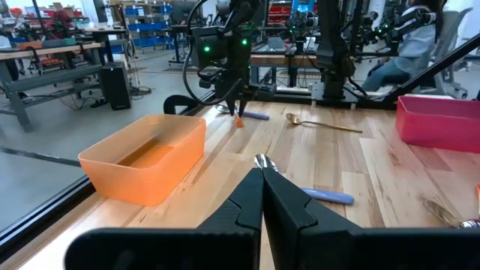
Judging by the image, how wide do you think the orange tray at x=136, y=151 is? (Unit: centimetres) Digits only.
19.3

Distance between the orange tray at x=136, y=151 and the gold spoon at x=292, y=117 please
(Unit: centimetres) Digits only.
36.3

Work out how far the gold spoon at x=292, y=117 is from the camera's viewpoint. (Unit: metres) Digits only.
0.600

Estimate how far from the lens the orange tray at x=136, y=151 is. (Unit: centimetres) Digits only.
45.2

